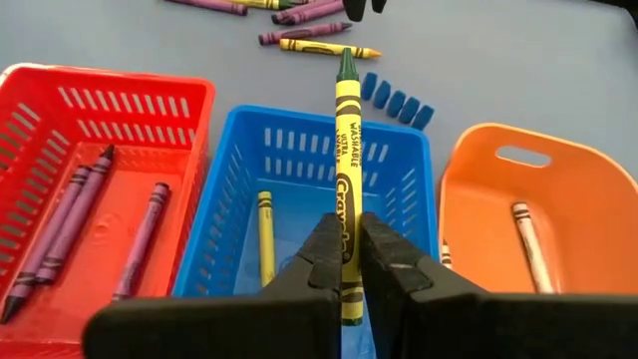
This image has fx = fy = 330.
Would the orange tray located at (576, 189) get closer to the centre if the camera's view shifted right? yes
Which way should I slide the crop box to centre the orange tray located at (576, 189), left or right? right
